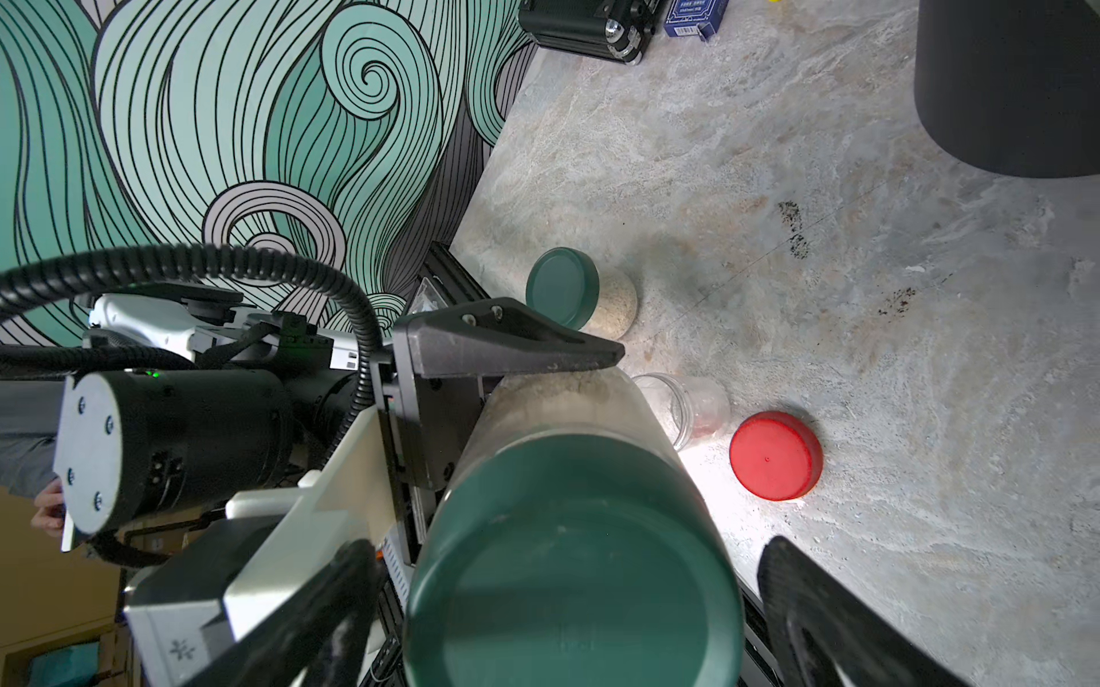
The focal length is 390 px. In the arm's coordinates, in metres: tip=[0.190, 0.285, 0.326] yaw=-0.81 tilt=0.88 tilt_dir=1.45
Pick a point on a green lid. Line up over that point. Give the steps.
Green lid: pixel (571, 595)
Where the gripper would land: (562, 559)
Offset right in the image ~ 0.013 m
Offset up in the image ~ 0.000 m
Image right, in the arm's axes = (cos(yaw), sin(yaw)) = (cos(-0.81), sin(-0.81)) = (0.689, -0.724)
Image up, in the arm's axes = (-sin(yaw), cos(yaw)) = (0.724, 0.689)
Move = offset right * image right + offset up * image up = 0.013 * (0.689, -0.724) + 0.000 * (0.724, 0.689) = (0.009, -0.009) m
Target = tip + move = (0.190, 0.285) + (0.009, -0.009) = (0.199, 0.276) m
Length of the move = sqrt(0.009**2 + (-0.009)**2) = 0.013 m
Lined up before the move (within 0.02 m)? 0.013 < 0.02, so yes
